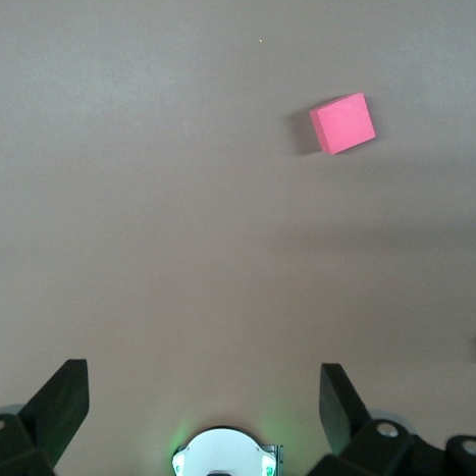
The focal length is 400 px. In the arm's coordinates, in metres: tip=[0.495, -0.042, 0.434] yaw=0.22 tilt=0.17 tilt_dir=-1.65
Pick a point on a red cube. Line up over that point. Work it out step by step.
Red cube: at (342, 122)
Going straight down, the gripper lands at: (237, 204)
Gap right in the picture ≈ 0.137 m
Gap up in the picture ≈ 0.113 m
Picture right, in the arm's axes = (cos(yaw), sin(yaw)) = (cos(0.22), sin(0.22)) = (0.976, 0.218)
Picture up, in the arm's axes = (-sin(yaw), cos(yaw)) = (-0.218, 0.976)
Move = gap right × picture right + gap up × picture up = 0.137 × (0.976, 0.218) + 0.113 × (-0.218, 0.976) = (0.109, 0.140) m
Goal = tip + move = (0.495, -0.042) + (0.109, 0.140) = (0.604, 0.098) m
Distance to move = √(0.109² + 0.140²) = 0.177 m
Already lined up (within 0.02 m)? 0.177 ≥ 0.02, so no
